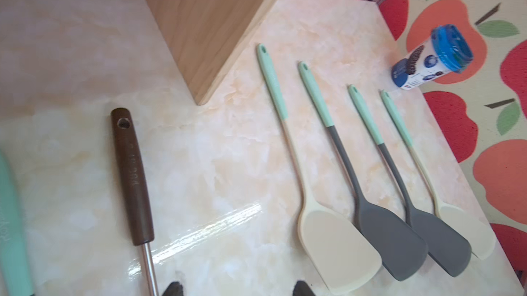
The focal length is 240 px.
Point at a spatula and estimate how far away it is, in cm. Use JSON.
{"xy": [346, 259], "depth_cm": 27.2}
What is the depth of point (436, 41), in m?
0.452
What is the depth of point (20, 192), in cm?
18.8
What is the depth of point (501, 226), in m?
0.576
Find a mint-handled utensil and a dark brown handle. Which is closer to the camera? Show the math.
Mint-handled utensil: at (464, 223), depth ≈ 43.7 cm
Dark brown handle: at (132, 176), depth ≈ 21.0 cm
Depths: 21.0 < 43.7
Answer: dark brown handle
